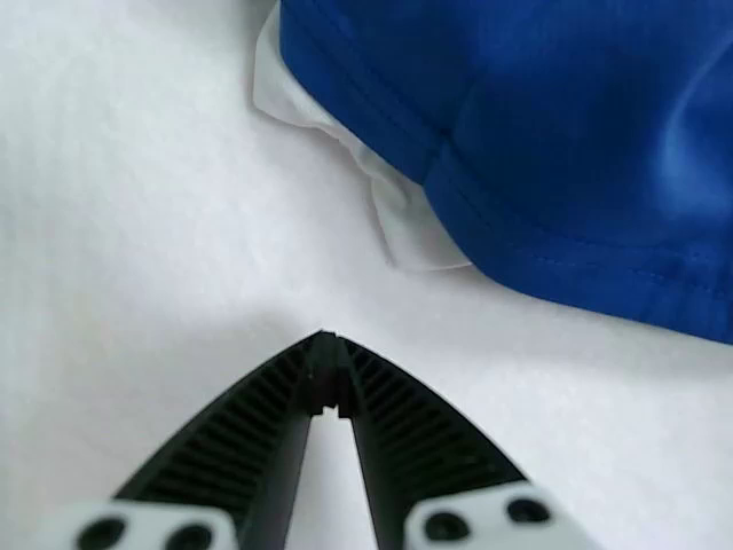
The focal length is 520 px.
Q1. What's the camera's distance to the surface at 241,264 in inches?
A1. approximately 6 inches

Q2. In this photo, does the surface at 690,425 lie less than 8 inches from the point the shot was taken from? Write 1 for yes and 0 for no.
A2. 1

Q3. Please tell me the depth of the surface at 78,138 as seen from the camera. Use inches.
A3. approximately 7 inches

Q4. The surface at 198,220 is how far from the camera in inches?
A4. approximately 7 inches

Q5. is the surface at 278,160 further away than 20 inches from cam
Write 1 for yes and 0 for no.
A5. 0

